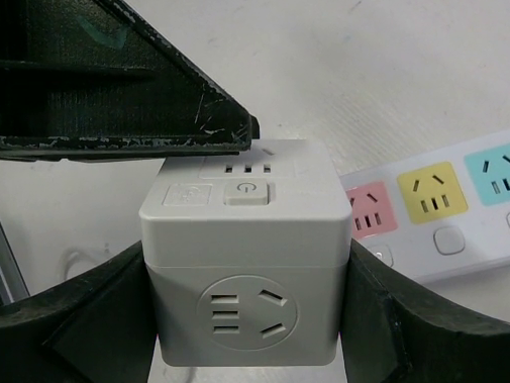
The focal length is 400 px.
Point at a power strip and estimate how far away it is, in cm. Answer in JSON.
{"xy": [490, 201], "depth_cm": 23.3}
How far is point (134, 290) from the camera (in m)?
0.109
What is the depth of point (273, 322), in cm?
11.8
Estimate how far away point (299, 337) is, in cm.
12.1
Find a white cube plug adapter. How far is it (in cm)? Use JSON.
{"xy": [247, 231], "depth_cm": 10.5}
